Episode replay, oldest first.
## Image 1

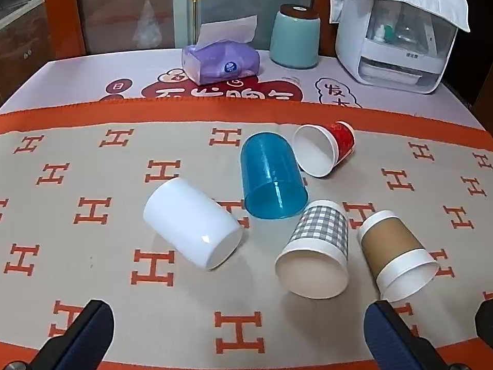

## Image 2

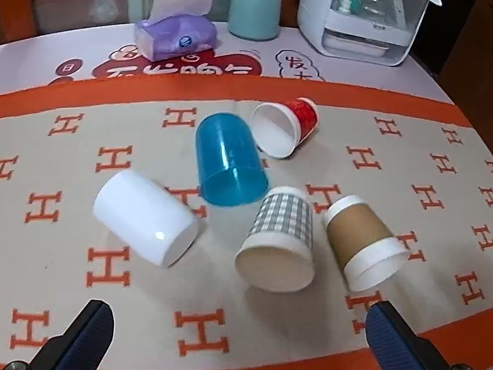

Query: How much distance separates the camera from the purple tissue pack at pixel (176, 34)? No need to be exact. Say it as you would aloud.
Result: fifty centimetres
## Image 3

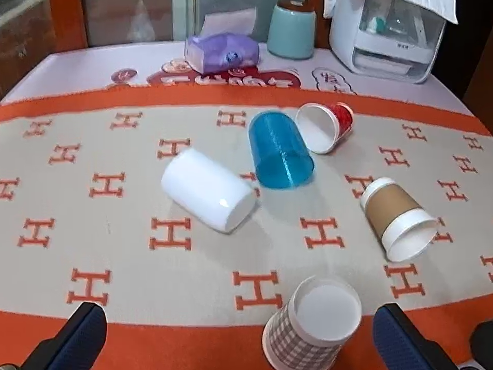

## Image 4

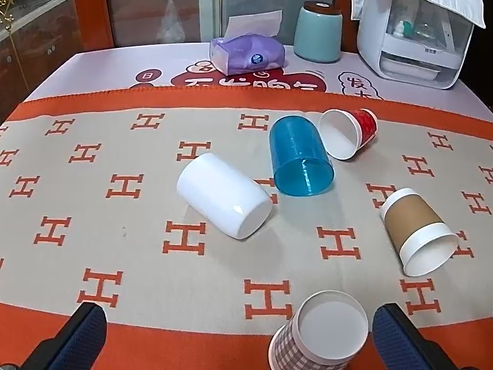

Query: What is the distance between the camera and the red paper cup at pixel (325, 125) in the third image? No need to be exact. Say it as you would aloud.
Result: forty-three centimetres
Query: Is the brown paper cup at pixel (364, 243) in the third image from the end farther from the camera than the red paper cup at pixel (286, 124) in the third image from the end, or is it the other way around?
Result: the red paper cup
